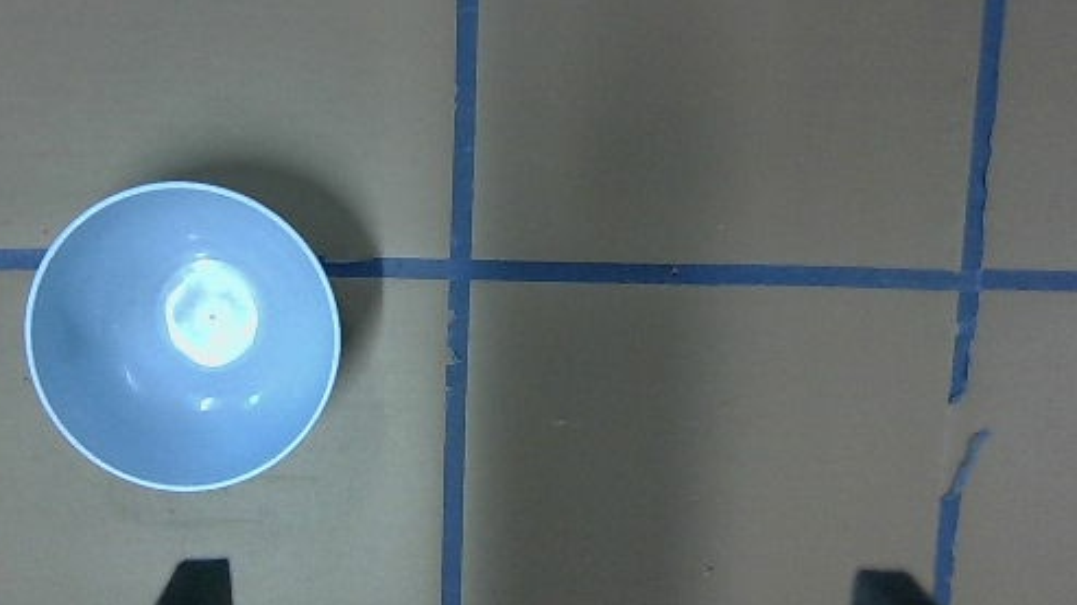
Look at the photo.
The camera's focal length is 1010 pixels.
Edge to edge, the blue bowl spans 13.3cm.
